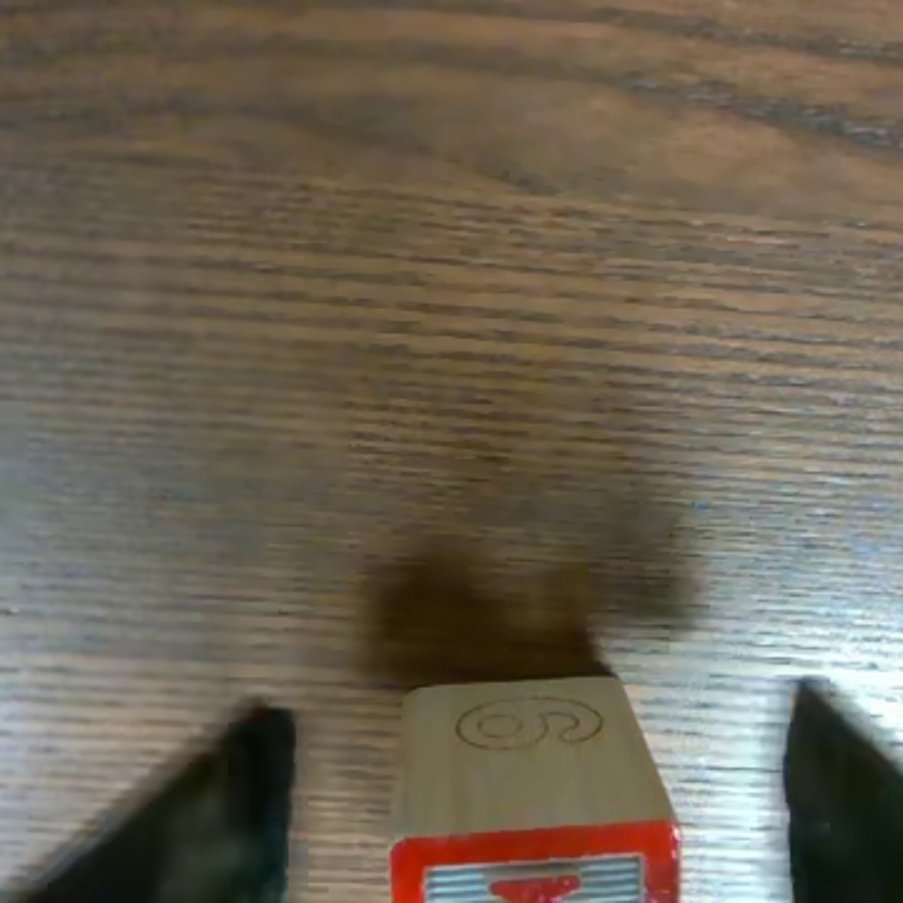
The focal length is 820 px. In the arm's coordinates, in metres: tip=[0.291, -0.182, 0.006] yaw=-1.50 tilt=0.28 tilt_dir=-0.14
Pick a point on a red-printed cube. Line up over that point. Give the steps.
Red-printed cube: at (533, 778)
Where the gripper would land: (501, 741)
Error right in the image ~ 0.003 m
Error up in the image ~ -0.001 m
Image right, in the arm's axes = (cos(yaw), sin(yaw)) = (cos(-1.50), sin(-1.50)) = (0.071, -0.997)
Image up, in the arm's axes = (-sin(yaw), cos(yaw)) = (0.997, 0.071)
Move = error right * image right + error up * image up = 0.003 * (0.071, -0.997) + (-0.001) * (0.997, 0.071) = (-0.001, -0.003) m
Target = tip + move = (0.291, -0.182) + (-0.001, -0.003) = (0.290, -0.185) m
Distance to move = sqrt((-0.001)**2 + (-0.003)**2) = 0.003 m
Already lined up (within 0.02 m)? 0.003 < 0.02, so yes
